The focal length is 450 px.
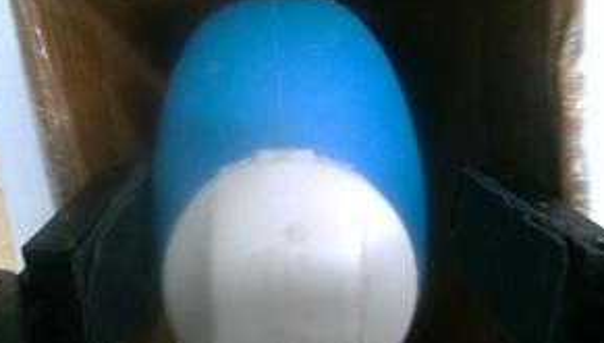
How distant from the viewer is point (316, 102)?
69 millimetres

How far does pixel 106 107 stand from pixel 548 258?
0.315 feet

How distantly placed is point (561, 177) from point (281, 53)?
51 millimetres

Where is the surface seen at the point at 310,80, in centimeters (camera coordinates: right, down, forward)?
(0.1, -1.4, 7.0)

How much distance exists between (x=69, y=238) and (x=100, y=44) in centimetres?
6.3

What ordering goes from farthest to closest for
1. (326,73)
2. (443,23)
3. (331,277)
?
(443,23) > (326,73) > (331,277)

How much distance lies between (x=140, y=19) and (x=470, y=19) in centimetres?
9.3

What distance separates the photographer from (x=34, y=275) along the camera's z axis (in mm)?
60

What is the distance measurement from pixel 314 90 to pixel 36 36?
0.055 metres

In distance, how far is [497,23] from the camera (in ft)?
0.333

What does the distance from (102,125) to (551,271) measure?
91 millimetres

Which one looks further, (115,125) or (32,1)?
(115,125)

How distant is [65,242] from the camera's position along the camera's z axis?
6.0cm

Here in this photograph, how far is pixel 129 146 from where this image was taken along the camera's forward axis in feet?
0.361

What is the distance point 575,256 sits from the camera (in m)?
0.067

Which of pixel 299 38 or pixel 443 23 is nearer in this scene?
pixel 299 38

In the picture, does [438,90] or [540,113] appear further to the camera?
[438,90]

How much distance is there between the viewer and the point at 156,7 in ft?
0.439

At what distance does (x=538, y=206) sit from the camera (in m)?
0.075

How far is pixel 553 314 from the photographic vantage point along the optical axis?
0.070 metres

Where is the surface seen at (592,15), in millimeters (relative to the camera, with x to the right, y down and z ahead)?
(149, -80, 247)

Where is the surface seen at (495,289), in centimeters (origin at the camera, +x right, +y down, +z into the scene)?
(3.5, 2.1, 8.5)

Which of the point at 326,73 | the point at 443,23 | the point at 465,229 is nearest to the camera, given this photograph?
the point at 326,73
